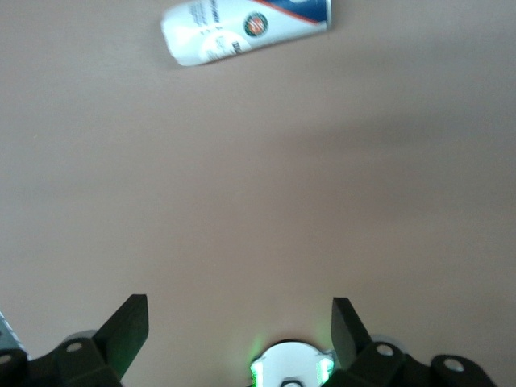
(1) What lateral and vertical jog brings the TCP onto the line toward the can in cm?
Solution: 5.9 cm to the left; 24.7 cm up
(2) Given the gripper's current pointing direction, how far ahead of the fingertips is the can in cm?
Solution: 24.4 cm
